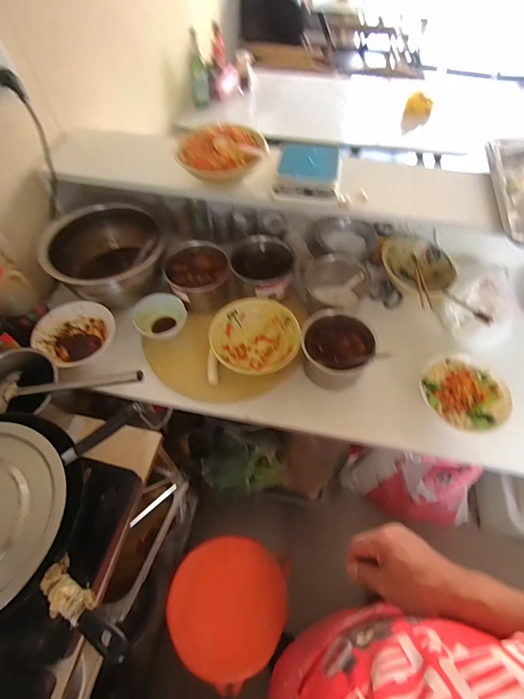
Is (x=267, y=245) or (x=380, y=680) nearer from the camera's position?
(x=380, y=680)

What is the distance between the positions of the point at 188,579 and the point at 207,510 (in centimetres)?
32.8

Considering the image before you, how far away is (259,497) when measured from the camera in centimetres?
115.1

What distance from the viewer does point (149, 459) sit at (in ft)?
2.398

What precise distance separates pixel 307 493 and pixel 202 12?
5.385ft

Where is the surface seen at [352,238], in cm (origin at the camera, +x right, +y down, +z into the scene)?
(22.9, -28.0, 94.2)

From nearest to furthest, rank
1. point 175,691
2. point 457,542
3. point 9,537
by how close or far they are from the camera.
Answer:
point 9,537
point 175,691
point 457,542

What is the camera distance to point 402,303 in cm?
93.1

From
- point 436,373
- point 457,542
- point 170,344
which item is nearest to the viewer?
point 436,373

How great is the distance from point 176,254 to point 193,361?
10.07 inches

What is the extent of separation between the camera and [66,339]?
841 mm

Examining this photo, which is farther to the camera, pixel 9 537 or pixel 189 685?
pixel 189 685

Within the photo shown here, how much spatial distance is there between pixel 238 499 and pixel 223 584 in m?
0.337

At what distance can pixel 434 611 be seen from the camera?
0.364 meters

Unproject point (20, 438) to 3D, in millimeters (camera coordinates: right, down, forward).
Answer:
(-385, 142, 594)

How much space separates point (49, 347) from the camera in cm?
80.7

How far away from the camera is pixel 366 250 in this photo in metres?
0.913

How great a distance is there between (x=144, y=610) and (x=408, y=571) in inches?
32.89

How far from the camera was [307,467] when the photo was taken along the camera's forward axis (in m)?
1.031

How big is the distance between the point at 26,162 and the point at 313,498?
1122 mm

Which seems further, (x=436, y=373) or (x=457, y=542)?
(x=457, y=542)

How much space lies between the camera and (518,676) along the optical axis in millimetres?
245

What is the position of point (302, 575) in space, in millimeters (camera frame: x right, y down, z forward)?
(122, 679, 1122)
